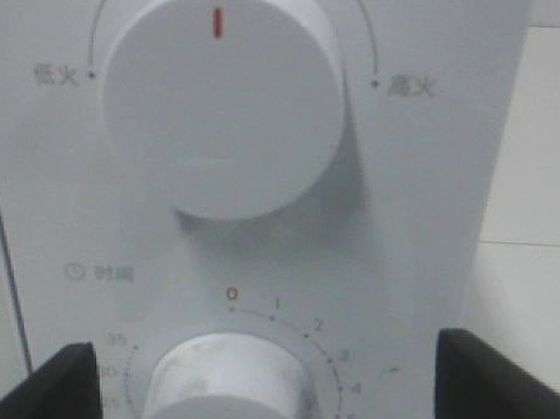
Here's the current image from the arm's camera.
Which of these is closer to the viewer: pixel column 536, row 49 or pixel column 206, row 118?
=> pixel column 206, row 118
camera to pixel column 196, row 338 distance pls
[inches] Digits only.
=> 5.3
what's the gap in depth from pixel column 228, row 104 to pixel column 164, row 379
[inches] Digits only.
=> 1.5
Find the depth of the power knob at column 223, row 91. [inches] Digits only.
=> 3.6
